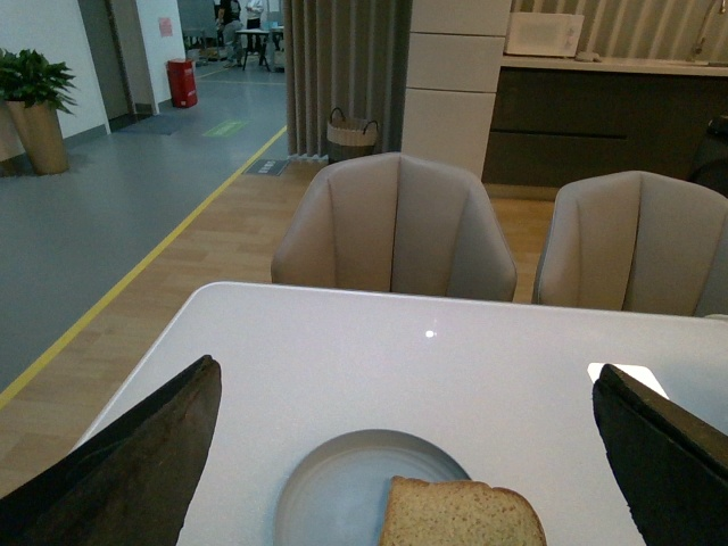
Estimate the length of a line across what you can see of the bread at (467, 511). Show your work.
Physical size ≈ 13.1 cm
Opposite edges: (386, 511), (534, 511)
Size in the image = 534 - 386 = 148 px
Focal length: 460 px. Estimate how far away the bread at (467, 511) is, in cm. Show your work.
Depth = focal length × physical size / size in the image = 460 × 13.1 / 148 = 40.7 cm
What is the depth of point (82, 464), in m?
0.066
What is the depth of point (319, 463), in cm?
47.9
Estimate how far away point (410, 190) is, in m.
0.909
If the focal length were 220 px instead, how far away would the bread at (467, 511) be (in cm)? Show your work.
Depth = focal length × physical size / size in the image = 220 × 13.1 / 148 = 19.5 cm
